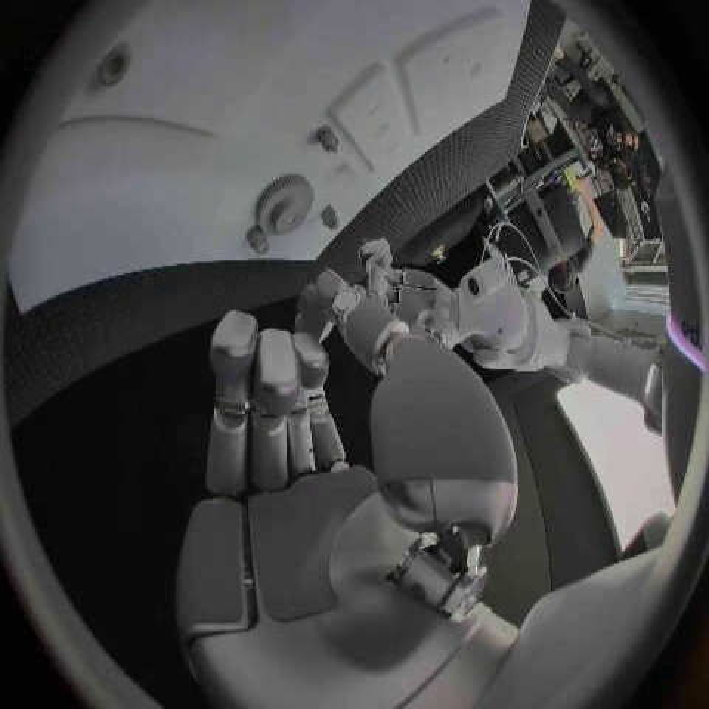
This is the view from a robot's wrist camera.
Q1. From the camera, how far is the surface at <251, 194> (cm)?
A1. Depth: 14.0 centimeters.

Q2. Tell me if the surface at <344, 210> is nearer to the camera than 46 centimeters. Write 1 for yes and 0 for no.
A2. 1

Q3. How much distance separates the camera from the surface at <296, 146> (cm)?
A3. It's 12.4 centimeters away.

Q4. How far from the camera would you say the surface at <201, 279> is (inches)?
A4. It's roughly 7.4 inches from the lens.

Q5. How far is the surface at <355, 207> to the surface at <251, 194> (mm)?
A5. Somewhere around 167 millimeters.

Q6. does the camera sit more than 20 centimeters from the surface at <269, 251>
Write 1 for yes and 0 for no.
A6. 1

